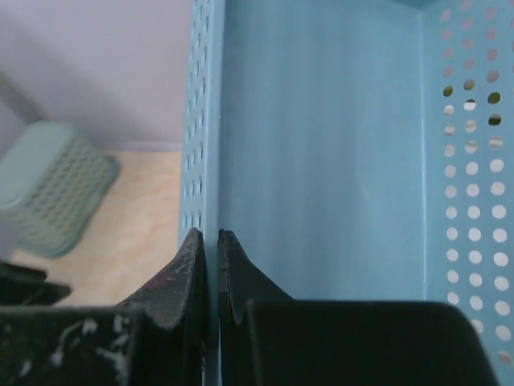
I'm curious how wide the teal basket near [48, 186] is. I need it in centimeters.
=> 23.9 cm
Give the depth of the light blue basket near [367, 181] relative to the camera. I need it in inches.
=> 10.1 in
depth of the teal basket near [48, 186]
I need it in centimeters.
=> 79.5 cm
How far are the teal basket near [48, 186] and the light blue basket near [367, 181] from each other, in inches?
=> 28.4 in
